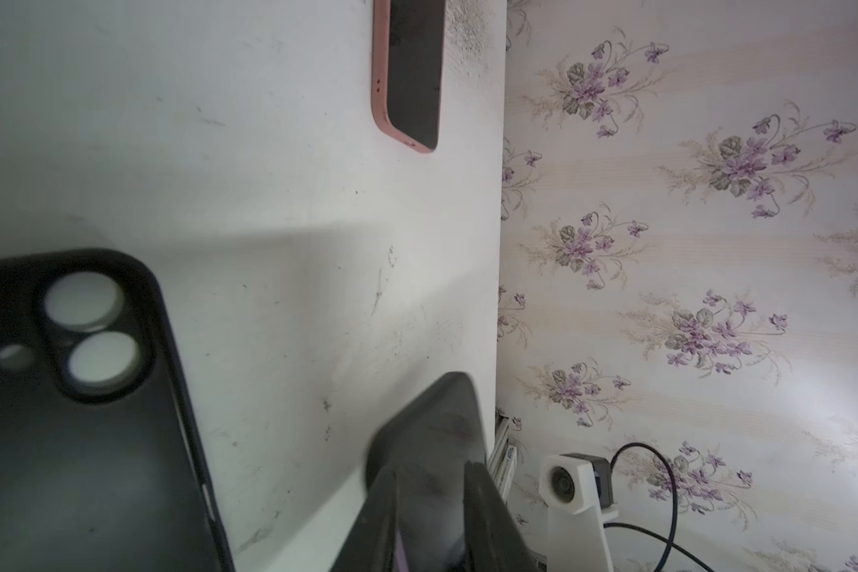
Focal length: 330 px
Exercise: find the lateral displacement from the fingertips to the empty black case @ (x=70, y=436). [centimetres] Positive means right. -10.5
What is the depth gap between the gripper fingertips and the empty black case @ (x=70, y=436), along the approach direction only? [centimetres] 0.5
